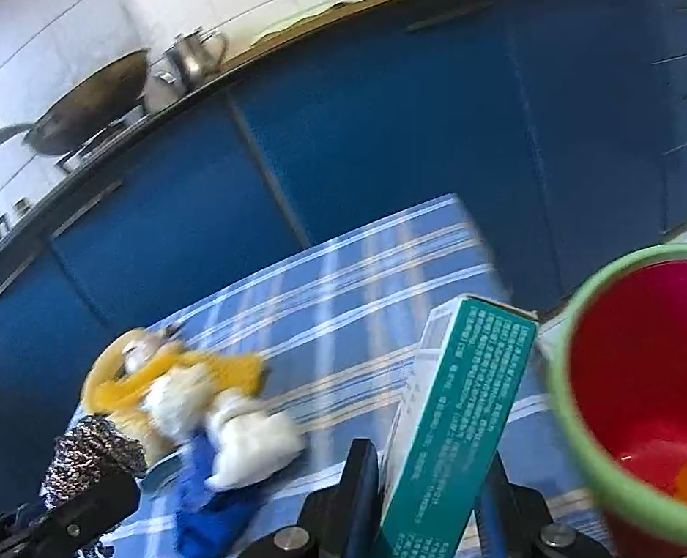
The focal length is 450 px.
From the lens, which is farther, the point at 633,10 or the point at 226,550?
the point at 633,10

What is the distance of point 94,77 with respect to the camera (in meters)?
0.700

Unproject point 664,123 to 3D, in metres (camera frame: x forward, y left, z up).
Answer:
(0.843, -0.748, 0.413)

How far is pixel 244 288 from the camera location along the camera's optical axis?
54.6 cm

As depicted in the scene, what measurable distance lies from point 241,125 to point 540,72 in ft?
1.800

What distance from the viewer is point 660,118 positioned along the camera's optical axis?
83.6cm

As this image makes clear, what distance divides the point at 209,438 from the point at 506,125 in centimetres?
73.4

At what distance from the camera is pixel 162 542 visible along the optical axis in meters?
0.277

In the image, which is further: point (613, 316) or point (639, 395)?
point (639, 395)

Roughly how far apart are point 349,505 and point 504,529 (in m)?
0.032

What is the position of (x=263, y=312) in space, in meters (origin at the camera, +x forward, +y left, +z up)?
(0.472, 0.085, -0.034)

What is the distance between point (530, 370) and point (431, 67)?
605mm

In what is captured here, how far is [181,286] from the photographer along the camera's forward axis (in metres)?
0.750

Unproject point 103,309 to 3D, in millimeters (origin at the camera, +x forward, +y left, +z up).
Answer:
(724, 433, -40)

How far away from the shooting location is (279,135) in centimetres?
69.0

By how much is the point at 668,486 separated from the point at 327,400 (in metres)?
0.367

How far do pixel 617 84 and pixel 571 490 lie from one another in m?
0.928

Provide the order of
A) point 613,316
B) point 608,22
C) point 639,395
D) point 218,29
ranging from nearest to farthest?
point 613,316, point 639,395, point 608,22, point 218,29

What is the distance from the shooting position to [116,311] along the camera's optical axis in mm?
733

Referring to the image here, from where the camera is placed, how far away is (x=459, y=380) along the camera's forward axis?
0.294 ft

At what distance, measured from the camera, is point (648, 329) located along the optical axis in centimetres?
32.8

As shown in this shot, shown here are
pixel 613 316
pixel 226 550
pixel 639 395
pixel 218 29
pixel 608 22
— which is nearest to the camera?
pixel 226 550

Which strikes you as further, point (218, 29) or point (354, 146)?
point (218, 29)
